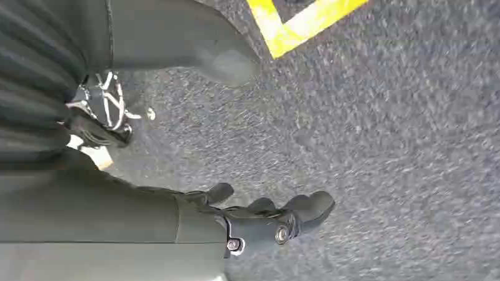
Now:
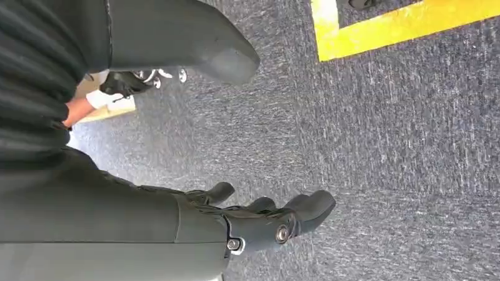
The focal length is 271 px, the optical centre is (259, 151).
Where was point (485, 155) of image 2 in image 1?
[444, 96]
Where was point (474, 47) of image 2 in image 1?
[401, 5]
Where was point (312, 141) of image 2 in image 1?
[288, 135]
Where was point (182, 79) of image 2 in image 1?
[151, 117]
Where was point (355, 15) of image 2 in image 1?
[292, 8]
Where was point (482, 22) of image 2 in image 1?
out of view
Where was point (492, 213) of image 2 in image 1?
[469, 147]
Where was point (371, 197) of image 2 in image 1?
[359, 171]
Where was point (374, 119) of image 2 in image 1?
[338, 95]
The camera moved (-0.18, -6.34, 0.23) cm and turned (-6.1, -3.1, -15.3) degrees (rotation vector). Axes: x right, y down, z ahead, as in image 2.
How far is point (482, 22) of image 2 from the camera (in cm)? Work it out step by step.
Match in image 1: out of view, so can't triangulate
Depth ≈ 42.6 cm
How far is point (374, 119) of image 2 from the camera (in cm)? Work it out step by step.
Match in image 1: (338, 95)
Lens distortion: small
Corrected for the turn = (338, 95) rotated by (6.1, 3.1, 15.3) degrees = (373, 89)
Shift in y = 89 - 119 = -30 px
Pixels from centre = 89 - 151 = -62 px
Depth = (focal length · move down - pixels from centre · move ahead) / shift = (271 · (-6.34) - (-62) · 0.23) / (-30) = (-1718.14 - (-14.26)) / (-30) = -1703.88 / (-30) = 56.8 cm
